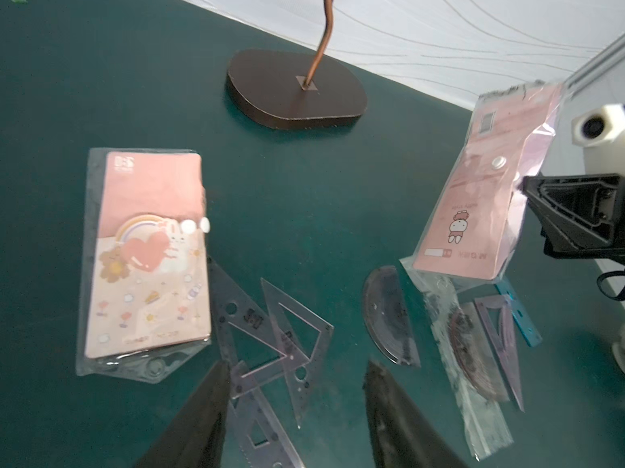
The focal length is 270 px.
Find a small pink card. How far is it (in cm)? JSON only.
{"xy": [150, 283], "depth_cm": 19.9}
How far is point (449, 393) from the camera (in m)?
0.26
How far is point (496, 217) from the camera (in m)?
0.23
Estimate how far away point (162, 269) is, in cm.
20.7
